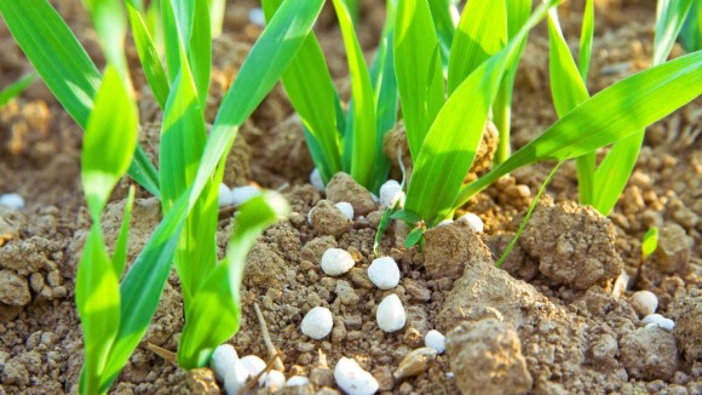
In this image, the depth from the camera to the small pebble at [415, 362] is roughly 0.181 metres.
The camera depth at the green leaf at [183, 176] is 0.180 metres.
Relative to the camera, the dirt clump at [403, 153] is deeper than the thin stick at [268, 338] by 0.029 metres.
